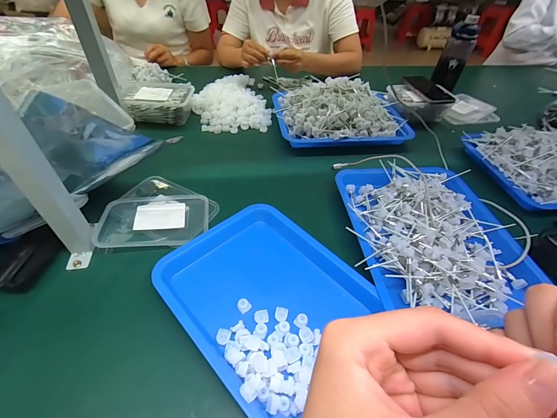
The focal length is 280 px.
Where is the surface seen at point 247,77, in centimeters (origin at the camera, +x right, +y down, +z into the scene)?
(-9.9, -41.8, 90.1)

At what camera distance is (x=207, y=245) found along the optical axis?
1.479ft

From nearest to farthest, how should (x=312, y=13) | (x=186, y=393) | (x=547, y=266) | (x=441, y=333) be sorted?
(x=441, y=333) < (x=186, y=393) < (x=547, y=266) < (x=312, y=13)

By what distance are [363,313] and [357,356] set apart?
31.3cm

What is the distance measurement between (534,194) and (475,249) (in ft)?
0.765

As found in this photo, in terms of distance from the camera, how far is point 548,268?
47.0 cm

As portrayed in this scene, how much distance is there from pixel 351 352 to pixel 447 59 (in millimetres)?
1071

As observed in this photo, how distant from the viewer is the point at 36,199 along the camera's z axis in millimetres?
356

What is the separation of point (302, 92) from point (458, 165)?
41.5 cm

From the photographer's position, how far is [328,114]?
0.666 metres

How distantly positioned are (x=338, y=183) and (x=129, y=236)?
378mm

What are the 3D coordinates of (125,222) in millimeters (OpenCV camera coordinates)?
(-256, 23, 475)

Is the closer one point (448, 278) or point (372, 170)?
point (448, 278)

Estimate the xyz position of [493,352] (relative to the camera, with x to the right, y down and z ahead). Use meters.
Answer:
(0.084, 0.056, 0.111)

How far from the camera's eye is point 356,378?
11.6 centimetres

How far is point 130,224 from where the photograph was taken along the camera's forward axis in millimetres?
471

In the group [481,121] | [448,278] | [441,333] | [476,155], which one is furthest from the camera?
[481,121]

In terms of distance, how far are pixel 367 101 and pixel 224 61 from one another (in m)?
0.584

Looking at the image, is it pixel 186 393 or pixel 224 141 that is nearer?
pixel 186 393

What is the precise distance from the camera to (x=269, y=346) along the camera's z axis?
351mm

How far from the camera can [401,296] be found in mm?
419

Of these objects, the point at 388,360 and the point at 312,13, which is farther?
the point at 312,13

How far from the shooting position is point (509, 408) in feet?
0.304
